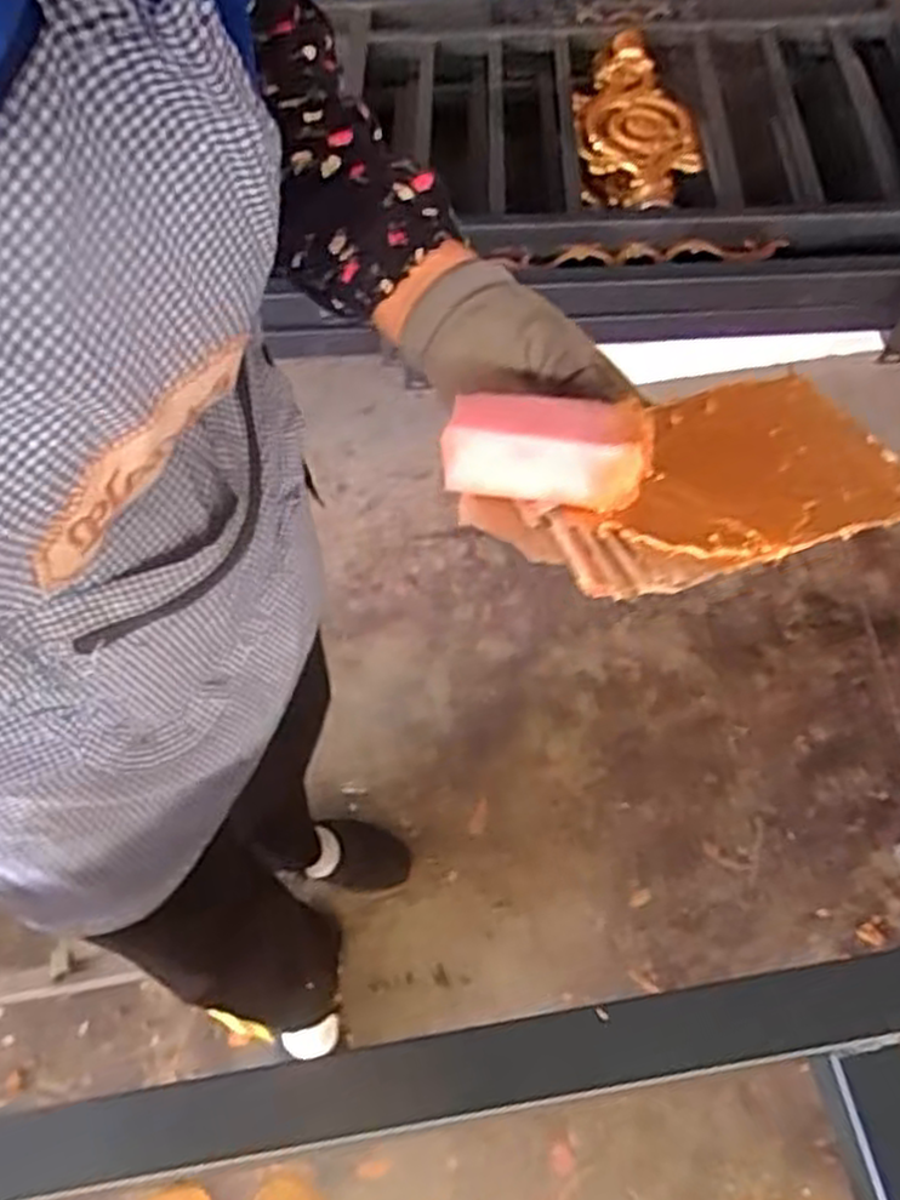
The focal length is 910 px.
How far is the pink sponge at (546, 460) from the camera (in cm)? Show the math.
Endpoints: (439, 443), (652, 455)
Actual size: about 8.9 cm
Size in pixels = sqrt((652 - 439)^2 + (455 - 443)^2) = 213 px
Distance = focal length * actual size / size in pixels = 910 * 8.9 / 213 = 38.0 cm
